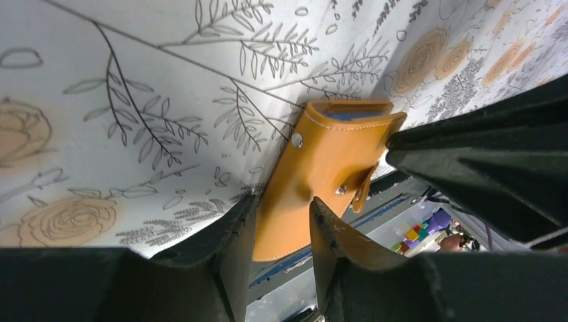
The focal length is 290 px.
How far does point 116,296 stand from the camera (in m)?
0.033

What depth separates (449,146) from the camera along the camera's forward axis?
13.3cm

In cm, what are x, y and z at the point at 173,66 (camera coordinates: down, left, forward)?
(-2.6, 3.0, 7.8)

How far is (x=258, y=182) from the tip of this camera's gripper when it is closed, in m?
0.015

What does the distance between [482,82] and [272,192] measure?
8.83 inches

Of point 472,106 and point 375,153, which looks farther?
point 472,106

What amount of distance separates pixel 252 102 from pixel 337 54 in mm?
39

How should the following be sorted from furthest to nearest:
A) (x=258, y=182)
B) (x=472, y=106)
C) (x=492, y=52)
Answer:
(x=472, y=106), (x=492, y=52), (x=258, y=182)

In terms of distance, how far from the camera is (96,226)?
10.2 cm

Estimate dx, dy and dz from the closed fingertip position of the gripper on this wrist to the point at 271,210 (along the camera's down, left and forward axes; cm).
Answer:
(0.5, 0.5, 0.0)

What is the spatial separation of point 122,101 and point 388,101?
0.444 ft

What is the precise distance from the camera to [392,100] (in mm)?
171

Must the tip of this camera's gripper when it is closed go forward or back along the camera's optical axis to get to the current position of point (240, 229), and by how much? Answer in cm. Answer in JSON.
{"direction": "back", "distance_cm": 5.3}

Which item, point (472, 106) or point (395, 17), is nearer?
point (395, 17)

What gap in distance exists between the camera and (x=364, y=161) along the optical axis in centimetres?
16.3

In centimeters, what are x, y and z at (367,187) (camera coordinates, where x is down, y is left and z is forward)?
(1.4, -5.0, 17.6)

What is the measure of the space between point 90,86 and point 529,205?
0.171 metres

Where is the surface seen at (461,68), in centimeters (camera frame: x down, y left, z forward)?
(-6.6, -12.2, 19.7)

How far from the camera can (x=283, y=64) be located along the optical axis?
100mm

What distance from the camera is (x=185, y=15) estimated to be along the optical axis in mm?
70

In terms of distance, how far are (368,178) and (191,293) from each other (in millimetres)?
139

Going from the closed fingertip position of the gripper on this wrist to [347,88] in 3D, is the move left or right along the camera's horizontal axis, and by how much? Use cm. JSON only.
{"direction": "right", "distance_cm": 3.1}

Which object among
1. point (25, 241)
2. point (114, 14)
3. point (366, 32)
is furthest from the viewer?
point (366, 32)

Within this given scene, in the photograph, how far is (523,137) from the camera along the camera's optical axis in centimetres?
11.7

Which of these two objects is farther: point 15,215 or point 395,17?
point 395,17

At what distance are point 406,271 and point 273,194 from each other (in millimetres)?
110

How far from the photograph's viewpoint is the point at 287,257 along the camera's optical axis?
269 millimetres
